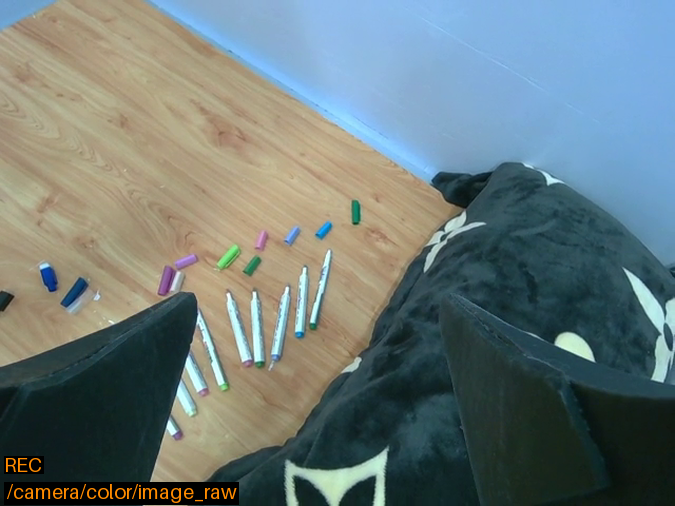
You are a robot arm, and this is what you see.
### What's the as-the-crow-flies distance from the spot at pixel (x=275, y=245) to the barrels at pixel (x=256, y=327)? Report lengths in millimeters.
around 132 mm

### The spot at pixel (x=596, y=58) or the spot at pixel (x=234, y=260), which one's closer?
the spot at pixel (x=596, y=58)

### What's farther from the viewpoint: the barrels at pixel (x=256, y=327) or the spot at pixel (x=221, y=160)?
the spot at pixel (x=221, y=160)

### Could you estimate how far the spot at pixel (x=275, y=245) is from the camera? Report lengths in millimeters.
around 631 mm

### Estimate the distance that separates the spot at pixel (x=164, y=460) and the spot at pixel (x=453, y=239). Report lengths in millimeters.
around 458 mm

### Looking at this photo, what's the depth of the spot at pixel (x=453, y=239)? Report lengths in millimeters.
around 561 mm

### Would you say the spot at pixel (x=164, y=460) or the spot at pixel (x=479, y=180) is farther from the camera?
the spot at pixel (x=479, y=180)

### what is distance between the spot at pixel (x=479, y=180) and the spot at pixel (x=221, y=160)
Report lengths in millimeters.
around 430 mm

